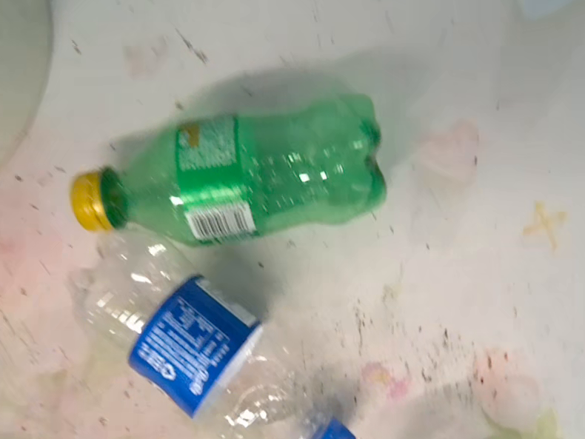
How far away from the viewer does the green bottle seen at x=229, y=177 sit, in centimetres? I'd say 24 centimetres.
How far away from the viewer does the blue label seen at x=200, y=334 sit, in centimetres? I'd say 24 centimetres.
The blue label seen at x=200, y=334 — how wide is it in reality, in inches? Somewhere near 2 inches.
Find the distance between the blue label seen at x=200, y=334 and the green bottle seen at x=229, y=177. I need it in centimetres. 7 centimetres or so.
